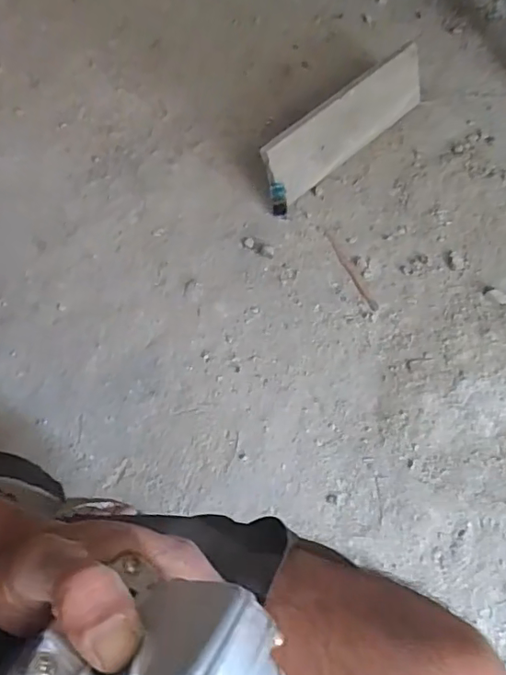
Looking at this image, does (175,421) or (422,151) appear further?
(422,151)

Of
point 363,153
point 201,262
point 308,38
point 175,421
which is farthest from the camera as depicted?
point 308,38

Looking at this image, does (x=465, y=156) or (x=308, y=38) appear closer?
(x=465, y=156)

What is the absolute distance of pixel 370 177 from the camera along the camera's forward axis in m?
0.84

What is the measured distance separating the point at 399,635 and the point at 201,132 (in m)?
0.80

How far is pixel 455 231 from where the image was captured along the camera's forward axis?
2.647ft

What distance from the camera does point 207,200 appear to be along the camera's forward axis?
0.81 m

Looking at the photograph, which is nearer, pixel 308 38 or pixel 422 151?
pixel 422 151

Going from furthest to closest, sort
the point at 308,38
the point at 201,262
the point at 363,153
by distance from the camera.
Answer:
the point at 308,38
the point at 363,153
the point at 201,262

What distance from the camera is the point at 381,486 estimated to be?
2.100ft

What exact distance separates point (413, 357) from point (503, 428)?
141 millimetres

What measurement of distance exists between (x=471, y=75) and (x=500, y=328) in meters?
0.51

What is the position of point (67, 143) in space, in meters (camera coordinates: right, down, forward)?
(-0.307, -0.323, 0.875)

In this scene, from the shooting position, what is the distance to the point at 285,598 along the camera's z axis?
0.28 meters

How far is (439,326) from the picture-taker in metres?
0.73

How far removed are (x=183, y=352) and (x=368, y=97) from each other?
47.7 cm

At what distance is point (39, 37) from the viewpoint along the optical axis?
100.4 centimetres

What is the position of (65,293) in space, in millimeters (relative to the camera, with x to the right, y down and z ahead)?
(-268, -63, 755)

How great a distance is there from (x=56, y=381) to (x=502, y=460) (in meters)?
0.58

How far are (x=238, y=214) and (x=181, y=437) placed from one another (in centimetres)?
35.3

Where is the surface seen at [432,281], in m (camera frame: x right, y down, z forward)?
(0.261, -0.081, 0.766)

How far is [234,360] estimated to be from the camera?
0.71 metres

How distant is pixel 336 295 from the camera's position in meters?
0.75
